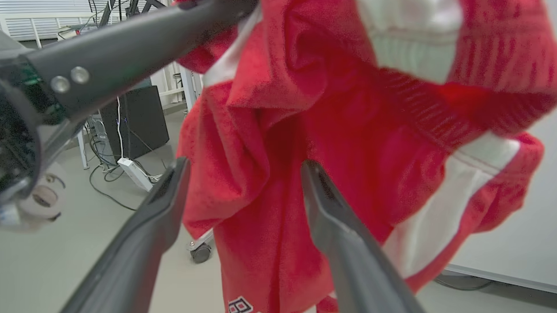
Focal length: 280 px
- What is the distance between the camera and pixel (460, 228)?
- 121 millimetres
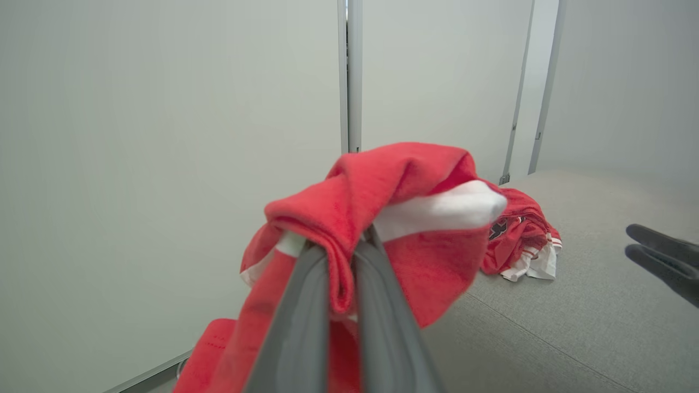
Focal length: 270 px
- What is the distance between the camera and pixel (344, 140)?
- 791 millimetres
